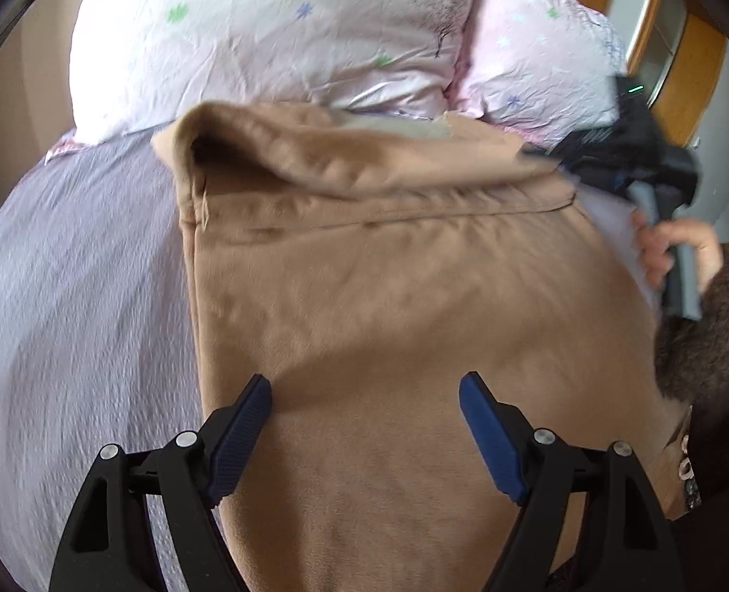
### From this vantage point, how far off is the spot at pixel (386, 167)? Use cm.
20.0 centimetres.

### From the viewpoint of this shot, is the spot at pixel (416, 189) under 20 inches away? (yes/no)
Yes.

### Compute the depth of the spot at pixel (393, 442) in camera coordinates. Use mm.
117 millimetres.

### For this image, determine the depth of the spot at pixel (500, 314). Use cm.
16.7 centimetres.

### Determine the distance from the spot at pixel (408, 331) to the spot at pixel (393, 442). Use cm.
5.6 centimetres.

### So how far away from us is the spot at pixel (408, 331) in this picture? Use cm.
15.0 centimetres.

